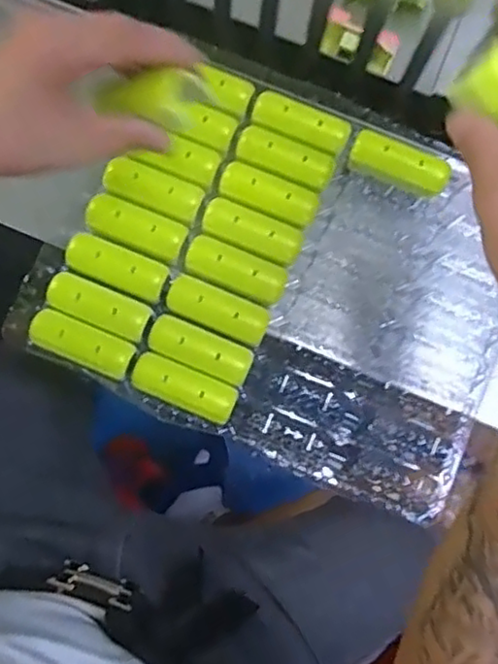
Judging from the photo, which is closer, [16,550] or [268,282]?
[268,282]

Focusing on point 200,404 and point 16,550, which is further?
point 16,550

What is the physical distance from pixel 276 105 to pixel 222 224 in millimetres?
106

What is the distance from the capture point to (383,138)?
502mm

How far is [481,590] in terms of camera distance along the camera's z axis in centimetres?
30.6

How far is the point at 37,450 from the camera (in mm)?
653

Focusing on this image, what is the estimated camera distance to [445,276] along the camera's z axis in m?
0.507

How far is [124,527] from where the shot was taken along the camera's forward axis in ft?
1.961

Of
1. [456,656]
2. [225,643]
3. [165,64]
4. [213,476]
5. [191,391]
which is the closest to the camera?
[456,656]

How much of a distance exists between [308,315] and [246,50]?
22.3 centimetres

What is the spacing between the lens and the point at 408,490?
472 millimetres

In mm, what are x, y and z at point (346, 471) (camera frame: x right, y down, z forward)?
(71, 103, 484)

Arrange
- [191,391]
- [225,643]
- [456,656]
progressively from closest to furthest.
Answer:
[456,656], [191,391], [225,643]

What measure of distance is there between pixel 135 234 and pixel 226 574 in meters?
0.332

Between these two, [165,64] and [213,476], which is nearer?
[165,64]

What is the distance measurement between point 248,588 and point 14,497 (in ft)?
0.772

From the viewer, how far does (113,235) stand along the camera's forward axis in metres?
0.480

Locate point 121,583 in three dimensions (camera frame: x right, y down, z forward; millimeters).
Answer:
(-108, 213, 544)

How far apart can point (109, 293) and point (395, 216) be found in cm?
22.7

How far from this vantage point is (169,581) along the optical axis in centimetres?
56.3

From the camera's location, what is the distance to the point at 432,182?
0.503 m

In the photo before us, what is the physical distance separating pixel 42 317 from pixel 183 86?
0.204m

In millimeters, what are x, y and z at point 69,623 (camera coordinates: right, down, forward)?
(-128, 206, 454)
